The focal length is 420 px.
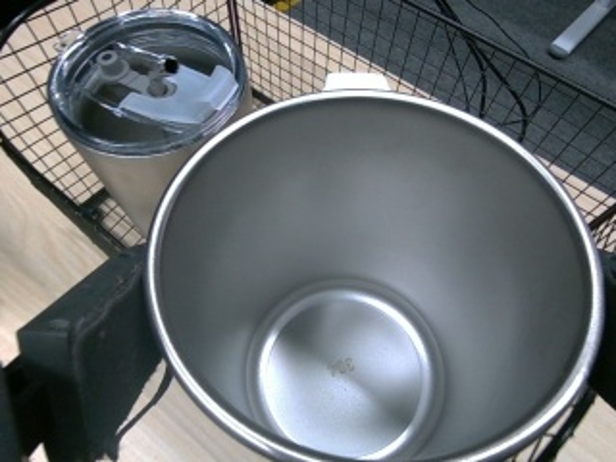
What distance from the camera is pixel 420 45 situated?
1.500 m

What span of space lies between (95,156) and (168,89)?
0.144 ft

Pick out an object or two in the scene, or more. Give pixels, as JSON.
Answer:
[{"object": "tumbler", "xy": [368, 280]}]

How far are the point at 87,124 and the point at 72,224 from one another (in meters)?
0.208

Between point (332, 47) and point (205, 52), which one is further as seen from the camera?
point (332, 47)

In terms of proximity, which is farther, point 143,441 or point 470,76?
point 470,76

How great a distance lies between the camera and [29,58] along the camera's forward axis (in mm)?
439

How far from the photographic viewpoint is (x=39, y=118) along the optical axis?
1.319ft

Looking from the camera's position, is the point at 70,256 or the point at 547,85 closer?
the point at 70,256

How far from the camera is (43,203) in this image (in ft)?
1.177

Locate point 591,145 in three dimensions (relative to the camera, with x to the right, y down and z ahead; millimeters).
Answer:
(903, -273, 1290)

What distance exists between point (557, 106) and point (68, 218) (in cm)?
156.0

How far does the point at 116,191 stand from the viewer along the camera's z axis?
8.14 inches

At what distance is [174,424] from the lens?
0.282 meters

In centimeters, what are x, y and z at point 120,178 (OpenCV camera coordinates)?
(-8.3, -2.3, 18.8)

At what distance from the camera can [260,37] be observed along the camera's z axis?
46.9 centimetres

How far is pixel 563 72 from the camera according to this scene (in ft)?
4.679

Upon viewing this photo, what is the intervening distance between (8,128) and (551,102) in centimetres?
155.2
